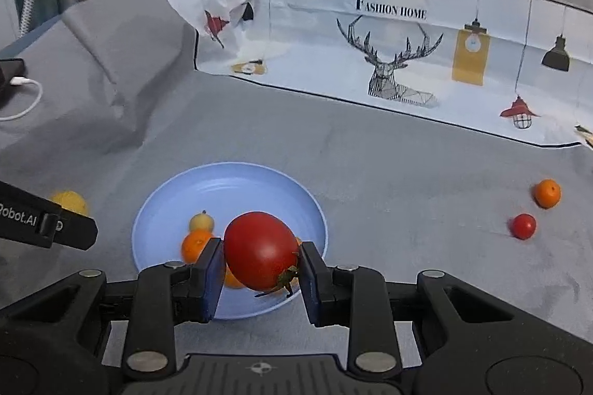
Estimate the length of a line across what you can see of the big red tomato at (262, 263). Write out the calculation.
True span ~ 2.9 cm
Edge pixels: (262, 211), (262, 293)
Span in the image = 293 - 211 = 82 px
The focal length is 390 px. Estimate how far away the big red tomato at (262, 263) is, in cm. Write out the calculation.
Distance = focal length * true span / span in the image = 390 * 2.9 / 82 = 13.8 cm
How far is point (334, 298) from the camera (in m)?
0.093
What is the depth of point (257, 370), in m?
0.056
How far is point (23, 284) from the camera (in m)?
0.316
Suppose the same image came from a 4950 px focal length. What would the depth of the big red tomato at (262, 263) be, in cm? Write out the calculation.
Distance = focal length * true span / span in the image = 4950 * 2.9 / 82 = 175.1 cm
